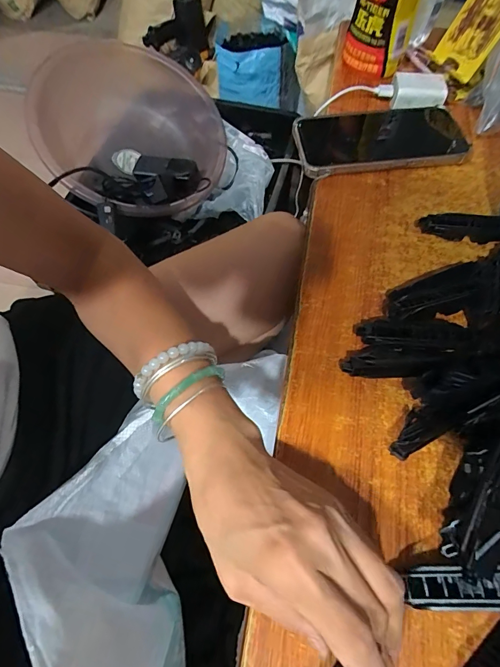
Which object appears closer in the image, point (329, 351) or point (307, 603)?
point (307, 603)

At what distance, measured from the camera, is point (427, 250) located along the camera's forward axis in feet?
1.05

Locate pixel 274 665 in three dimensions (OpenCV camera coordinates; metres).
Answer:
(0.013, 0.176, 0.192)

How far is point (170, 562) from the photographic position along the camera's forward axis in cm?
53.8

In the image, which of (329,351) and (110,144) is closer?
(329,351)

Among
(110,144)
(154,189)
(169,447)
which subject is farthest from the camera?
(110,144)

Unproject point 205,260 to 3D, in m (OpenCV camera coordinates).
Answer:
(-0.045, -0.073, 0.364)

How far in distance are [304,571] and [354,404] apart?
125mm

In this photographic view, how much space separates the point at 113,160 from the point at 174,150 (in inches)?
5.35

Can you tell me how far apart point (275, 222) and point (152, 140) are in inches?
24.39

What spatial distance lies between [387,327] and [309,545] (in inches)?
6.43

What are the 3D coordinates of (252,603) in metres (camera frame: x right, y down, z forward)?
(0.001, 0.135, 0.182)

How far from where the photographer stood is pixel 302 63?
0.55 m

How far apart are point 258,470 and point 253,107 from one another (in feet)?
3.15

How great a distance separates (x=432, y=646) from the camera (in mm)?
196

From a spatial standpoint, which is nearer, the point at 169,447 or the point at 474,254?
the point at 474,254

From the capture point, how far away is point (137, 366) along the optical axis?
0.27m

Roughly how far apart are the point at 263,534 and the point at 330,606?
0.124 ft

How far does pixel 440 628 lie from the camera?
19.9 centimetres

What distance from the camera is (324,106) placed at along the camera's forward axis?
40.9 centimetres

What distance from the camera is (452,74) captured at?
0.41 metres

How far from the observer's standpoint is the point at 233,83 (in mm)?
887

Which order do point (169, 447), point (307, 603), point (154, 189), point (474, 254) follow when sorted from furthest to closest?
point (154, 189)
point (169, 447)
point (474, 254)
point (307, 603)
